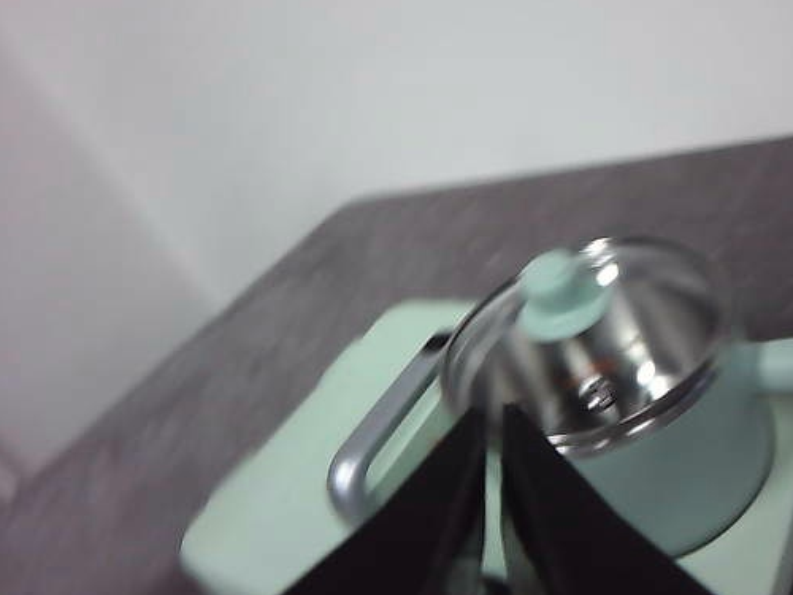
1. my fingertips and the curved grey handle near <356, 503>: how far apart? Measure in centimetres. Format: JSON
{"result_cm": 30.0}
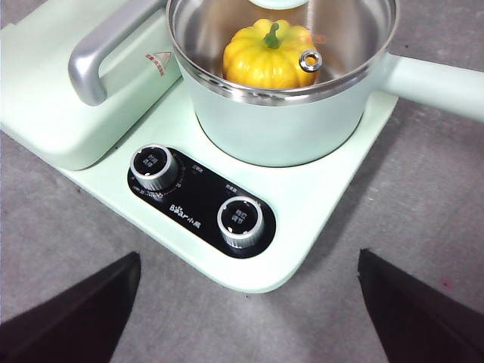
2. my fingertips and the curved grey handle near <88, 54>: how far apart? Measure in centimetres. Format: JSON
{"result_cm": 21.9}
